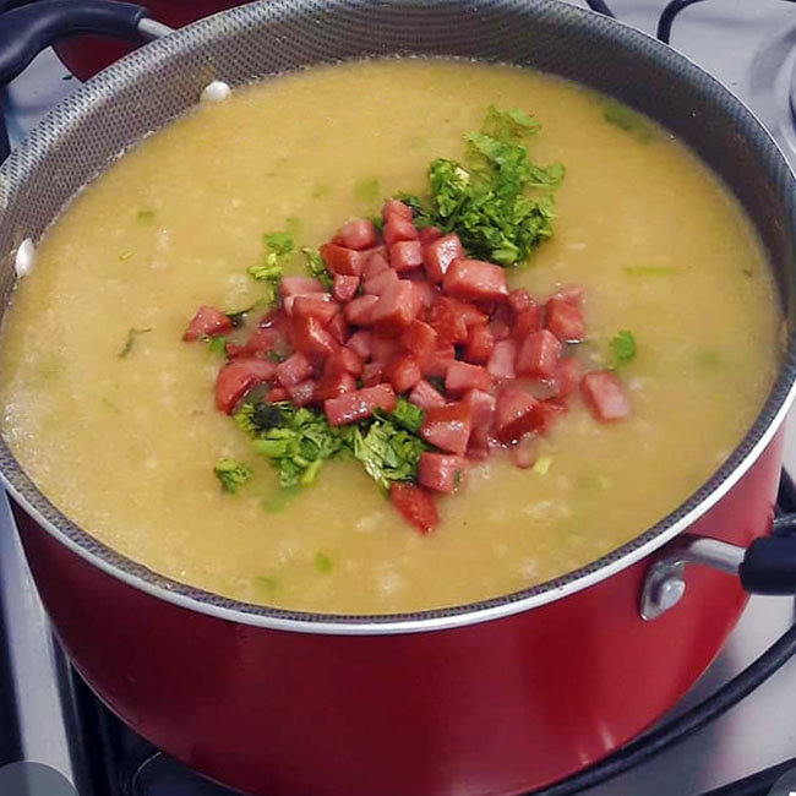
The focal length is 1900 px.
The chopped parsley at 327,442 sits 0.563 metres from the camera.
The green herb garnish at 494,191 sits 0.637 metres from the camera.
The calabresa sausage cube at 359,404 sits 0.560 metres from the camera.
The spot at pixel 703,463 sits 0.555 metres from the camera.
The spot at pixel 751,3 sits 0.812 metres from the camera.
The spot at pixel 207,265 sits 0.638 metres from the camera.
